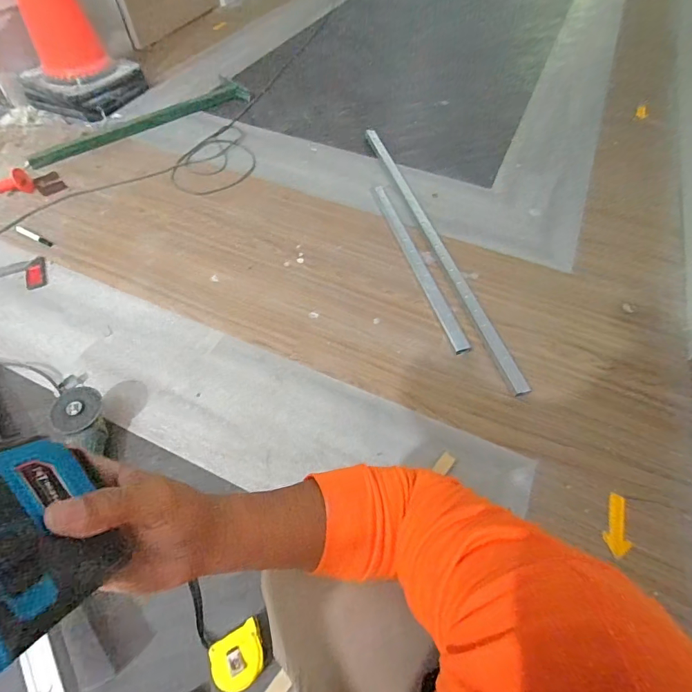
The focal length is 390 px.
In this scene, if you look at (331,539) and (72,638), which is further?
(72,638)

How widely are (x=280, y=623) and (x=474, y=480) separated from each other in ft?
1.84

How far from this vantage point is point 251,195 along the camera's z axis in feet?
4.15

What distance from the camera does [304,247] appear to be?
1.15 metres

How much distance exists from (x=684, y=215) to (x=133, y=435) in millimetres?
1737

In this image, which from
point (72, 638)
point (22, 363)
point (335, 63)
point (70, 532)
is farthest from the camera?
point (335, 63)

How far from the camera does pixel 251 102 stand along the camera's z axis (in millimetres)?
1640

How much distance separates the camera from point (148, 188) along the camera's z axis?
1.30 meters

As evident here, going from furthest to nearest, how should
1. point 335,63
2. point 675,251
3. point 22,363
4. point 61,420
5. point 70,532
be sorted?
point 335,63 → point 675,251 → point 22,363 → point 61,420 → point 70,532

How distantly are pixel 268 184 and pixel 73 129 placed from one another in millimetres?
846

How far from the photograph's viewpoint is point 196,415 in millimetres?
866

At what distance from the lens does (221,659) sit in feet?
1.99

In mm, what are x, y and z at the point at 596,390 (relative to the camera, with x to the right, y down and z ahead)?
(612, 109, 961)

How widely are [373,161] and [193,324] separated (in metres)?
0.83

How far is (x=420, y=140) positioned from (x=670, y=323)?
108.5cm

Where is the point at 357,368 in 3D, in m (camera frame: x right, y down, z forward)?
(0.027, 0.054, 0.939)

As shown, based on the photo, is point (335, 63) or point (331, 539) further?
point (335, 63)

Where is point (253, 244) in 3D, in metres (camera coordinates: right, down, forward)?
(-0.273, -0.299, 1.163)

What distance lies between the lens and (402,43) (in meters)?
2.08

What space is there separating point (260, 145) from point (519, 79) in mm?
1256

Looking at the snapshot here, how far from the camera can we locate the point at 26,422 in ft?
2.69

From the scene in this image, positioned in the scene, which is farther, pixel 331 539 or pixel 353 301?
pixel 353 301

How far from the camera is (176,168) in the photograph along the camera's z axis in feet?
4.53
